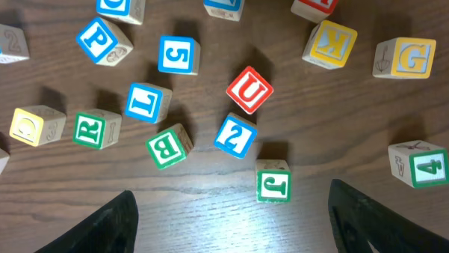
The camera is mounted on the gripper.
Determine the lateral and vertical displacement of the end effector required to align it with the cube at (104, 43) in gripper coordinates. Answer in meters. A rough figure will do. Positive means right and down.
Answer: [-0.11, -0.04]
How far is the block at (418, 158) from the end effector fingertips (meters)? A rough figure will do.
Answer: 0.19
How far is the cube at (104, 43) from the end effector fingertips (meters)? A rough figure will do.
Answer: 0.19
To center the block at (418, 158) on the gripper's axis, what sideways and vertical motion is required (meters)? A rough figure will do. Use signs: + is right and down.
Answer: [0.16, 0.04]
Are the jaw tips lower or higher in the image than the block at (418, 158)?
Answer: lower
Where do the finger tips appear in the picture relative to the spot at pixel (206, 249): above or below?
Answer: above
